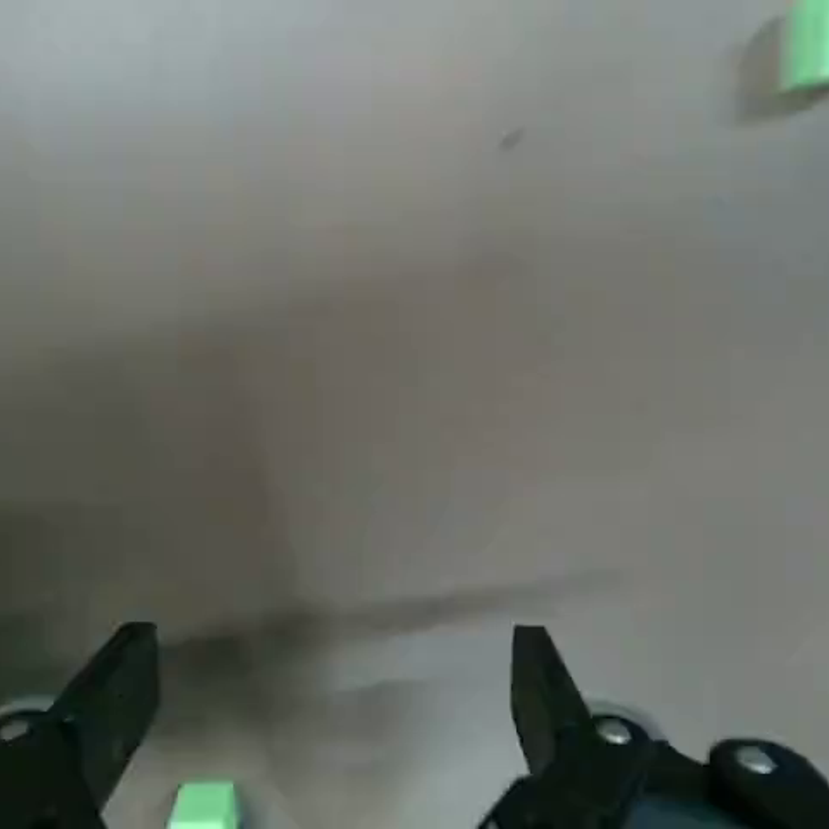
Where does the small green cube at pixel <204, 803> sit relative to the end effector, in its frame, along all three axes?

Left by 5.4 cm / down by 9.6 cm / forward by 7.0 cm

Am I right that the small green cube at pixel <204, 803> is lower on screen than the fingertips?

Yes

